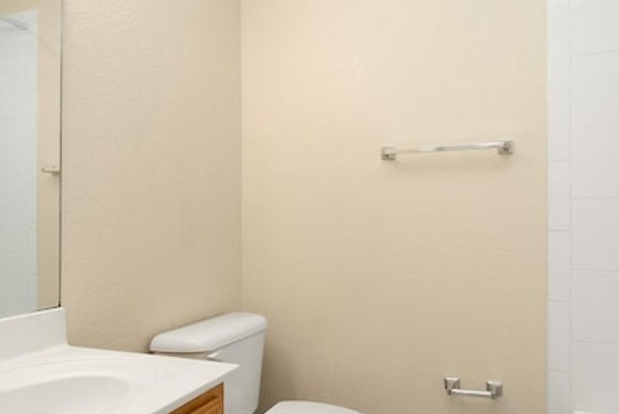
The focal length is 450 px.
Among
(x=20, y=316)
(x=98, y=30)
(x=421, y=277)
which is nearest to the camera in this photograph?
(x=20, y=316)

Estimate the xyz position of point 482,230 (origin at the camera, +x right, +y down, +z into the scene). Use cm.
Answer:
(65, 9, 164)

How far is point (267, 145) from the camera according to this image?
6.67 feet

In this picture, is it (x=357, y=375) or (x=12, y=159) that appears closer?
(x=12, y=159)

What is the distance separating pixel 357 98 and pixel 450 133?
1.36ft

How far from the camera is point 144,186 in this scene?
1532mm

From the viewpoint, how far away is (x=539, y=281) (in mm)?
1549

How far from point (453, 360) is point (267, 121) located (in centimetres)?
126

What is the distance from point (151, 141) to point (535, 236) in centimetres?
137

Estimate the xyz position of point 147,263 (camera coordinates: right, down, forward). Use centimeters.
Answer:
(-52, 19, 154)

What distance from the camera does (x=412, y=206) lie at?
5.76 feet

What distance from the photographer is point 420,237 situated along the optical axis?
174cm

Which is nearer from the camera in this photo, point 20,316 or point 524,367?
point 20,316

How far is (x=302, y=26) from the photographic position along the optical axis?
1.98 meters

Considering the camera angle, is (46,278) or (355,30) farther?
(355,30)

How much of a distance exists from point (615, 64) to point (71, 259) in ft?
5.96

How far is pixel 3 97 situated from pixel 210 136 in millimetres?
751

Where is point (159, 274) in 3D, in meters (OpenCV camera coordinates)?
(-0.50, 0.23, 1.58)

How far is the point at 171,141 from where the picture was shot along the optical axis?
1.65 m

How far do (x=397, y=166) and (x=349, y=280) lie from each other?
1.66ft

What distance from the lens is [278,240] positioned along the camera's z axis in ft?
6.56

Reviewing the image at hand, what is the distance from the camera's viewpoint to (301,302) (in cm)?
194

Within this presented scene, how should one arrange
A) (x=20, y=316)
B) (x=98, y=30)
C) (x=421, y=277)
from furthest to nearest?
(x=421, y=277)
(x=98, y=30)
(x=20, y=316)
